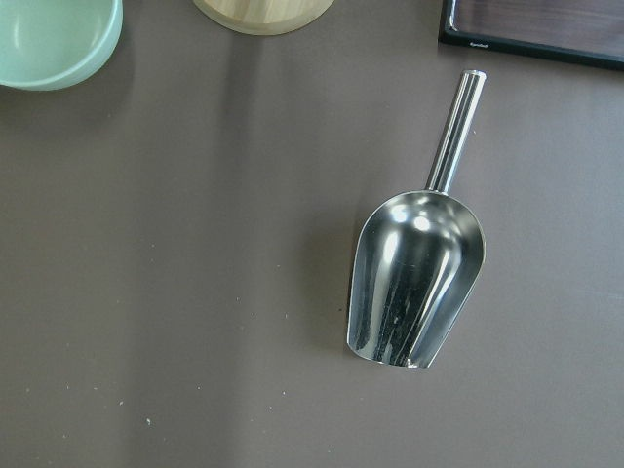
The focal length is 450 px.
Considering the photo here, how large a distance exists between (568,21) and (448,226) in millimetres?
214

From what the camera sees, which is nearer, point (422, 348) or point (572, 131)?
point (422, 348)

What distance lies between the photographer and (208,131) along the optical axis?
0.382m

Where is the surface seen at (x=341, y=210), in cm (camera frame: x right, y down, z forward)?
(2.4, -1.9, 38.3)

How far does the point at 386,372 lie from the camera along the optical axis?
379 mm

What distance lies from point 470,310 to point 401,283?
0.071 m

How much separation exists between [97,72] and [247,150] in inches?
5.64

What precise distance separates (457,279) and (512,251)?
6.8 centimetres

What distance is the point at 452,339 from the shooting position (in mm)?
382

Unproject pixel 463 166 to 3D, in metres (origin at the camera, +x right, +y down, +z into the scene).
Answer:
(0.130, -0.057, 0.388)

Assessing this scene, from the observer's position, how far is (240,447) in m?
0.373

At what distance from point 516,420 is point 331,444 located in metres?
0.157

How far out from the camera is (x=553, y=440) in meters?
0.382

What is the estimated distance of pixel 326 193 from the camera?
1.257 ft

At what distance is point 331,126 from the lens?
1.264 feet

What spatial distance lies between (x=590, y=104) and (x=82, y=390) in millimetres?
496

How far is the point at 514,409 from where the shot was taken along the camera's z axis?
38.2 cm

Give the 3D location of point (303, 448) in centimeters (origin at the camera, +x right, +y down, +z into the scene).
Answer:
(-0.8, 18.0, 37.5)

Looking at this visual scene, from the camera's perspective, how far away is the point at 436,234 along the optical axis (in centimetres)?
35.7

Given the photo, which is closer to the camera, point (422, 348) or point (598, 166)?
point (422, 348)
